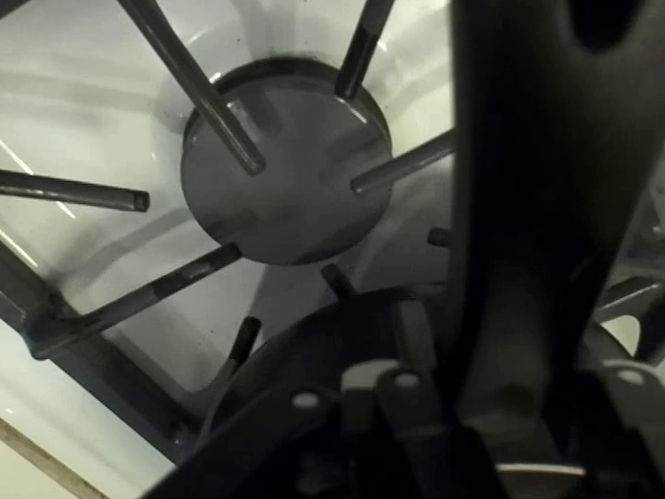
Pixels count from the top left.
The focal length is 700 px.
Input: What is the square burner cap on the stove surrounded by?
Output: The burner cap is round, not square, and it is surrounded by a white stovetop surface with dark grate bars over it.
Input: Which lies at the greater depth: the point @ (541, 155) or the surface at (85, 36)?
Output: surface at (85, 36)
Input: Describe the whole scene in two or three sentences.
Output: A close view looks down on a white stovetop with a round, dark burner cap and dark metal grate bars pointing in toward it. Dark gripper parts fill much of the lower and right side of the view, with a dark, curved-edged object near the bottom. The lighting is dim, and the bars cast soft shadows on the white surface.
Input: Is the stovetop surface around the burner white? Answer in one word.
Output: Yes
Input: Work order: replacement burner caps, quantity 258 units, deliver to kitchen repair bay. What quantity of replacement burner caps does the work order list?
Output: The work order lists 258 units.
Input: Is the surface at (529, 417) further back in the scene than the surface at (314, 17)?
Output: No
Input: How far is the point @ (541, 155) from the surface at (110, 116), in inches? Just the number.
Output: 8.5
Input: Estimate the distance between the camera and the surface at (56, 281). Use inches. Just the number.
Output: 11.9
